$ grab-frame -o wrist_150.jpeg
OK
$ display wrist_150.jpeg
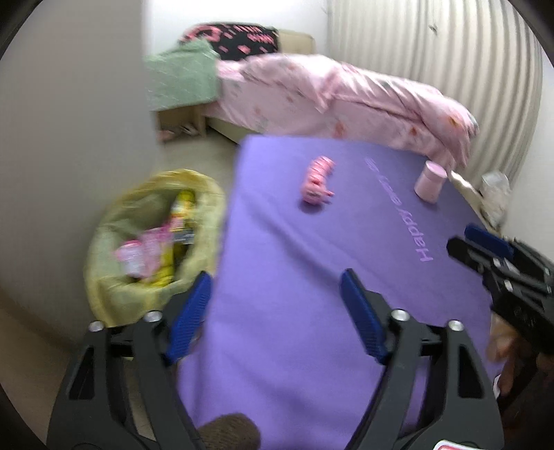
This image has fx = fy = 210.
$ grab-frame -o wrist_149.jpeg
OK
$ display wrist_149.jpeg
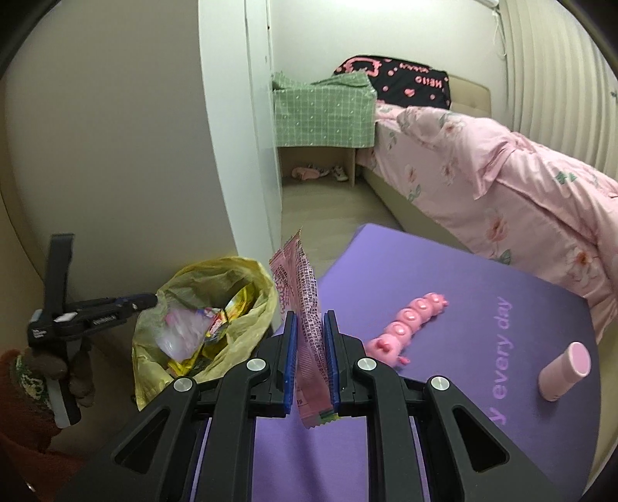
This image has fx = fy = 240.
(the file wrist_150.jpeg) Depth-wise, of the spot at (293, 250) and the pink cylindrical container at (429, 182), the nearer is the spot at (293, 250).
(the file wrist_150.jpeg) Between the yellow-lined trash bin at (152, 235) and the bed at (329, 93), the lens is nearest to the yellow-lined trash bin.
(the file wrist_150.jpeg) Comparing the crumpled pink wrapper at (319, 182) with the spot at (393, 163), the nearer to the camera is the crumpled pink wrapper at (319, 182).
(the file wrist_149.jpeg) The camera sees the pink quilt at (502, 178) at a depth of 484 millimetres.
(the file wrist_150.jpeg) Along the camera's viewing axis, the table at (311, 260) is 248 millimetres out.
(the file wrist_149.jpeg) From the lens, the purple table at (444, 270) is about 339 millimetres away.
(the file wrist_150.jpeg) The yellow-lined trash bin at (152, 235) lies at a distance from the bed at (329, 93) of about 789 millimetres.
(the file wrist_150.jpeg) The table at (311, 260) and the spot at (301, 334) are 92 millimetres apart.
